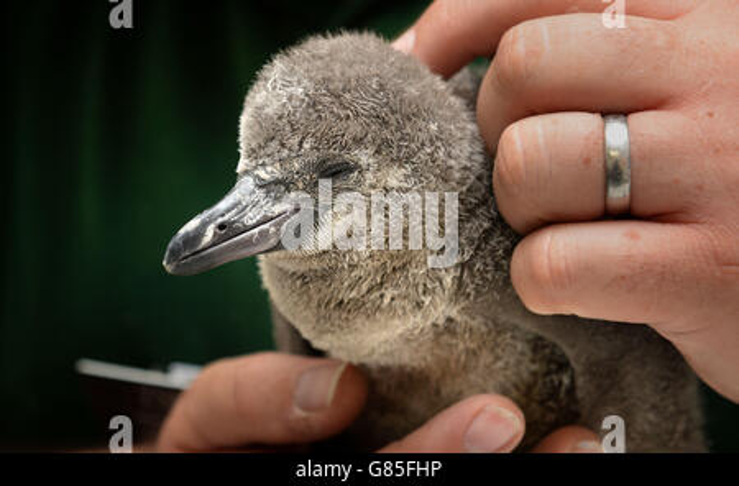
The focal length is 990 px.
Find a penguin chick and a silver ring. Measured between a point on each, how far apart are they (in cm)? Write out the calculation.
Penguin chick: at (406, 294), depth ≈ 23.2 cm
Silver ring: at (616, 165), depth ≈ 20.4 cm
Gap across the image ≈ 5.1 cm
Depth gap = 23.2 - 20.4 = 2.8 cm
Total distance = √(gap across the image² + depth gap²) = √(5.1² + 2.8²) = 5.8 cm
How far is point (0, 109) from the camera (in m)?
0.324
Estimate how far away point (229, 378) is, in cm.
29.6
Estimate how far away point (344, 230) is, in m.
0.224
